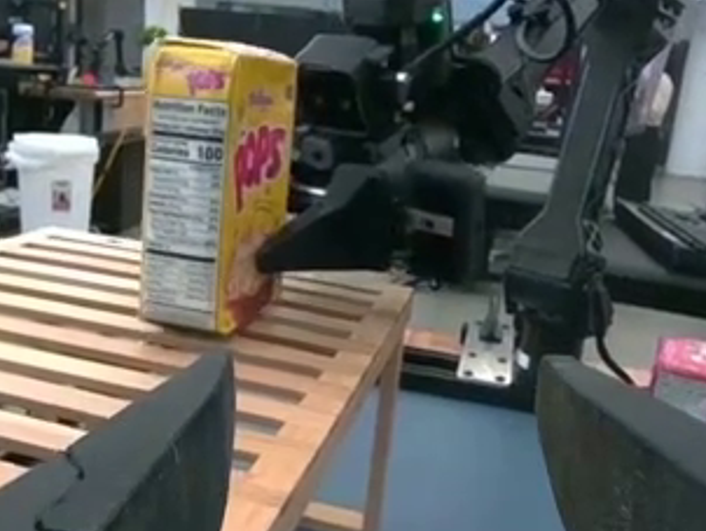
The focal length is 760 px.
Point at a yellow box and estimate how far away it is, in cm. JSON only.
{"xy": [223, 85], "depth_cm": 30.9}
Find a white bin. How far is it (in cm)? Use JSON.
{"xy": [50, 157], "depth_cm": 373.5}
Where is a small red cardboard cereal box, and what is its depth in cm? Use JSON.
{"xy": [683, 368], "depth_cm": 50.6}
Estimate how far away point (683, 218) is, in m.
1.304
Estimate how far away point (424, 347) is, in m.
0.801
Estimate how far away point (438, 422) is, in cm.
66.4
